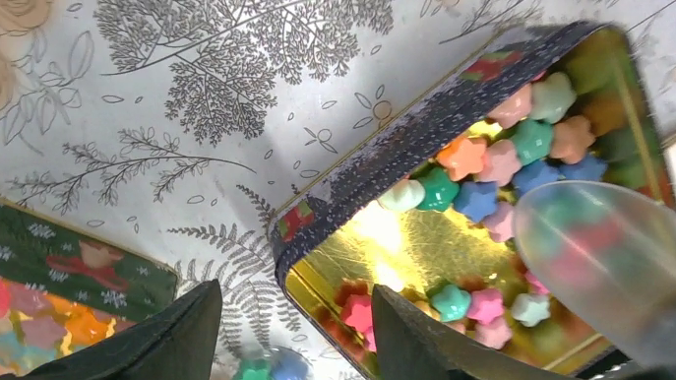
For the orange star seen at (575,138) and the translucent scoop, which is farther from the camera?
Answer: The orange star
Could you tell me the width of the orange star seen at (575,138)?
Answer: 21 millimetres
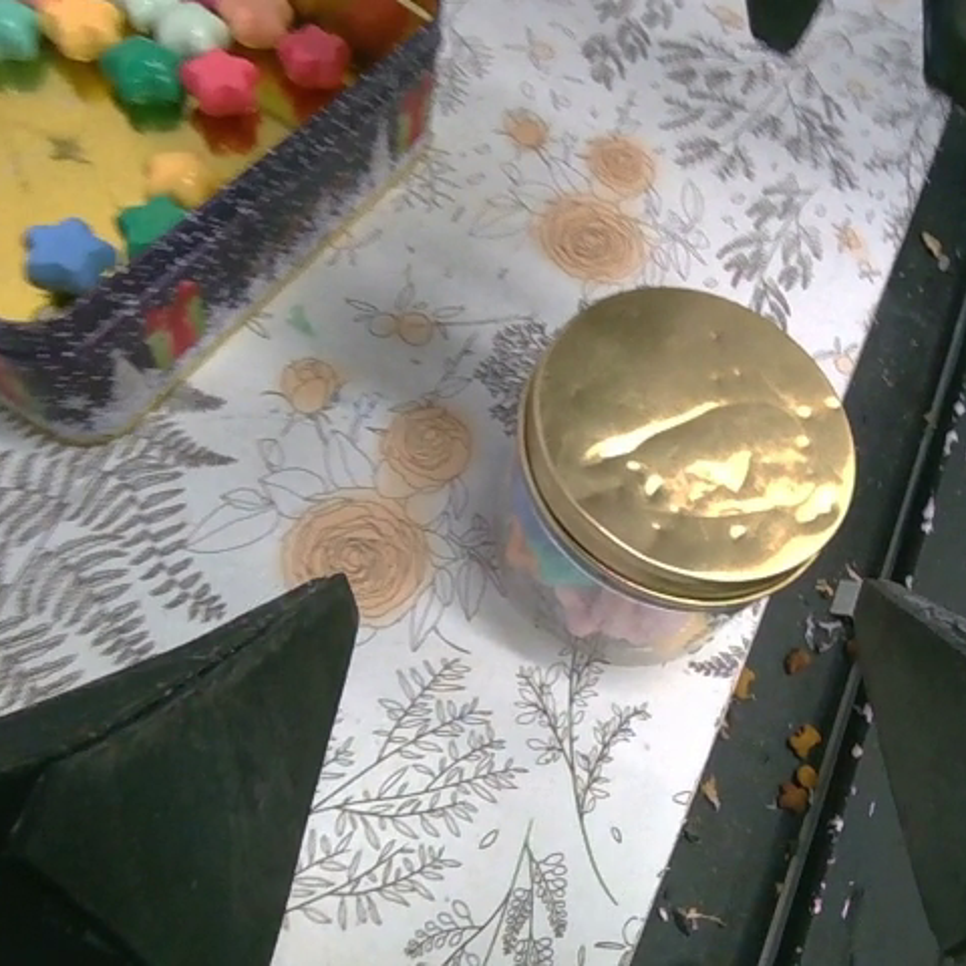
Could you tell me the width of the gold lid?
Answer: 79 millimetres
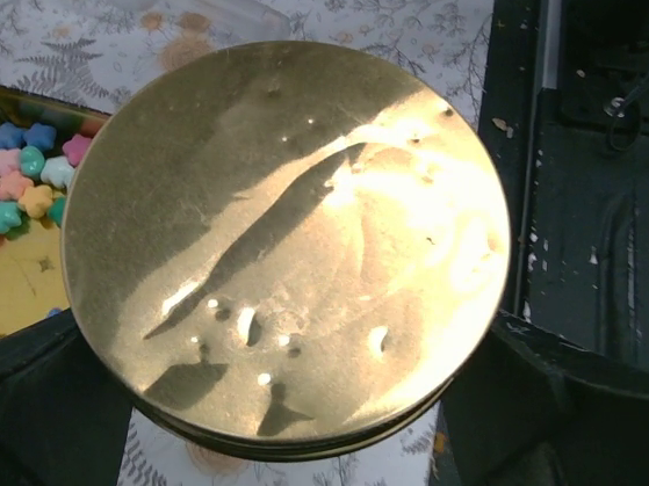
Could you tell me the width of the round gold lid?
Answer: 80 millimetres
